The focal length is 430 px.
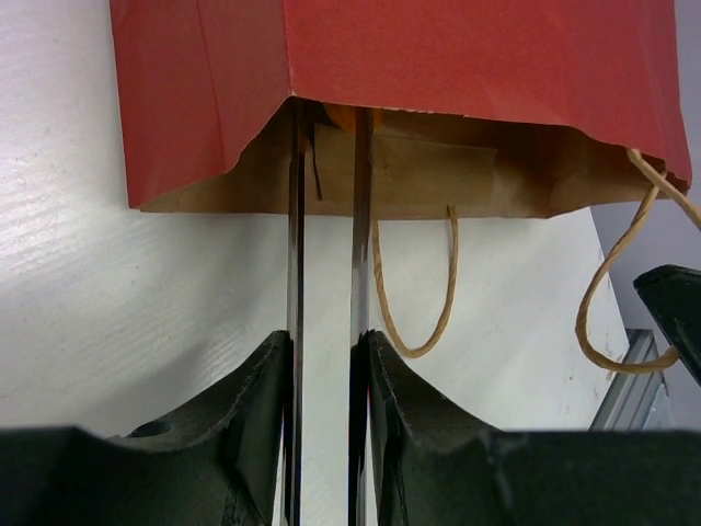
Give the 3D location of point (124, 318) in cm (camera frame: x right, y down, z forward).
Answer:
(-9.0, 2.0, 16.4)

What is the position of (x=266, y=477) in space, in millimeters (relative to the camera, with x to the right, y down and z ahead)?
(-19, 44, 89)

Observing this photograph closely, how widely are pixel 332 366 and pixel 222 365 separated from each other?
6.0 cm

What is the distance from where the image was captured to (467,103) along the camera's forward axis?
0.299ft

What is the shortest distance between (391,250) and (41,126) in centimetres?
17.4

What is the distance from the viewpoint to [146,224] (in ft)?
0.559

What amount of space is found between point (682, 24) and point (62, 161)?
468 millimetres

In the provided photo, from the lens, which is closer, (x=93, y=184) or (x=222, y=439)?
(x=222, y=439)

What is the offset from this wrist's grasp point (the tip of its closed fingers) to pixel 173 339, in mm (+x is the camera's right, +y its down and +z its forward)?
(-67, 6, 27)

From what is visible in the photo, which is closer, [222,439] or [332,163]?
[222,439]

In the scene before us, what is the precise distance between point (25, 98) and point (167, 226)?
0.063 m

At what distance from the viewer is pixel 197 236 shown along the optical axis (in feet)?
0.601

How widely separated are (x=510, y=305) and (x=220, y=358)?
23.3cm

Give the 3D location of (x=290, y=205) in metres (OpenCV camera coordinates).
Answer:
(-0.032, -0.029, 0.204)

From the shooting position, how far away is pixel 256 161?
19.6 centimetres

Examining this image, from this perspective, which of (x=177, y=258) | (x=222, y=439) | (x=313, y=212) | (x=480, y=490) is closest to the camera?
(x=480, y=490)

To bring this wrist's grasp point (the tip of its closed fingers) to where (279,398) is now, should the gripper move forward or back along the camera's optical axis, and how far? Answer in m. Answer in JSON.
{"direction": "back", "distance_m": 0.046}

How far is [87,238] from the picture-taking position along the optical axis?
157mm

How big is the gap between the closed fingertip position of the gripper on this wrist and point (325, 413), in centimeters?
8.9

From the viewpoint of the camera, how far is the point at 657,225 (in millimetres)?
452

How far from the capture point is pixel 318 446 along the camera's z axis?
0.216 metres

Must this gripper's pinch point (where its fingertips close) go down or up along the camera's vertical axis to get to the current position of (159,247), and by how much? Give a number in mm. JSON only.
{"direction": "up", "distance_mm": 32}

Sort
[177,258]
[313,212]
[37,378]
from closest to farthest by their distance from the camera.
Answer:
1. [37,378]
2. [177,258]
3. [313,212]

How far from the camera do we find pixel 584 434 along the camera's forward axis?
0.034 metres

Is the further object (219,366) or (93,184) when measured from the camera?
(219,366)

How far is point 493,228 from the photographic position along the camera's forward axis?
324 mm

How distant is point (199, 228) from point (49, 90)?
7.1 cm
